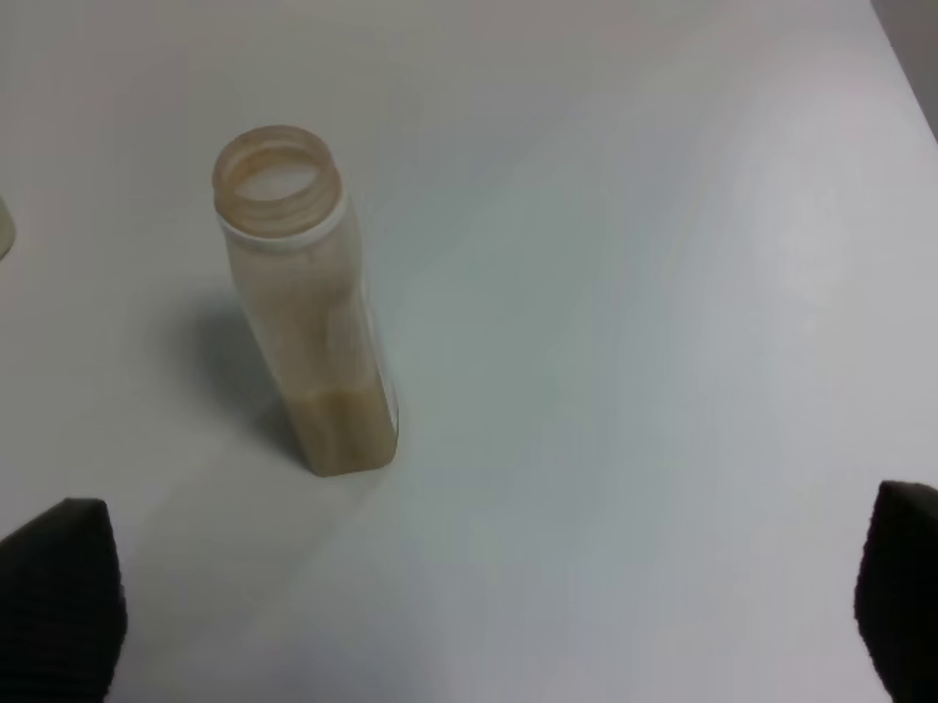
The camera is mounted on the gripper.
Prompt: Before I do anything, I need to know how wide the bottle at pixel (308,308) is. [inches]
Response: ~1.6 inches

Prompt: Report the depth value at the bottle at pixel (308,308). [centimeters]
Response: ~28.5 centimeters

